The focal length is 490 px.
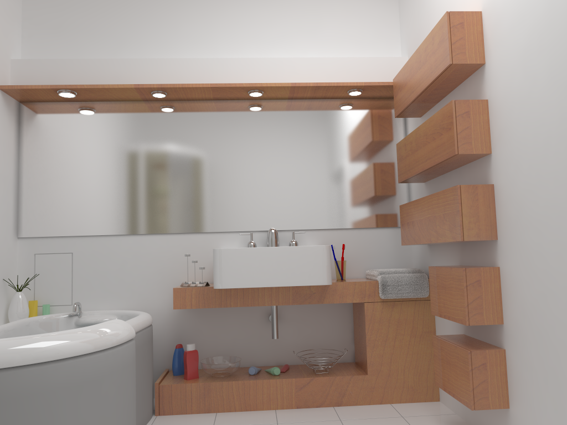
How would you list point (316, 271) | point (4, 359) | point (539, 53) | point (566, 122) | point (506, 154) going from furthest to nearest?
1. point (316, 271)
2. point (506, 154)
3. point (539, 53)
4. point (566, 122)
5. point (4, 359)

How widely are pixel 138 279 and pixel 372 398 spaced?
1616 millimetres

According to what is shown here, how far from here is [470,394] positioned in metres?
2.07

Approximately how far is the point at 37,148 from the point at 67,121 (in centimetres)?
26

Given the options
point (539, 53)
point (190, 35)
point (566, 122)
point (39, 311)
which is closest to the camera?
point (566, 122)

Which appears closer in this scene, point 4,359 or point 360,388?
point 4,359

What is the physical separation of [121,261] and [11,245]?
665mm

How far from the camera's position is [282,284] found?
2.67 metres

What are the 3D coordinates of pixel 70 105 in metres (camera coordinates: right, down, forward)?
(-1.40, -0.71, 3.23)

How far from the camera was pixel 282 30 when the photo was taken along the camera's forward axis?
337 centimetres

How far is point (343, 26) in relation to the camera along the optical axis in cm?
340

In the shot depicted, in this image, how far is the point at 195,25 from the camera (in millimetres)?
3339

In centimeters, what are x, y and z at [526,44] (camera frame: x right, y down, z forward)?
(93, -64, 187)

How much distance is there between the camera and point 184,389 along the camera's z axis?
2775 millimetres

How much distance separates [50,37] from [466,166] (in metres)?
2.76

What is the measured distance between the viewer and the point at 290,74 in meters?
3.21

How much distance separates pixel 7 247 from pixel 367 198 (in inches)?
90.2

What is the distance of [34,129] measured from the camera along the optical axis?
3.20 meters

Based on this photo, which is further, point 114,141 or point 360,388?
point 114,141

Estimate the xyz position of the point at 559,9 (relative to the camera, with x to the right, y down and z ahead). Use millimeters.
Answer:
(939, -690, 1671)

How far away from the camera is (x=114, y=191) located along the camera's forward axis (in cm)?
320

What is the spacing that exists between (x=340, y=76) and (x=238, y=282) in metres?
1.52

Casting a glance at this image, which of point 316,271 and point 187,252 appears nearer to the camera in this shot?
point 316,271
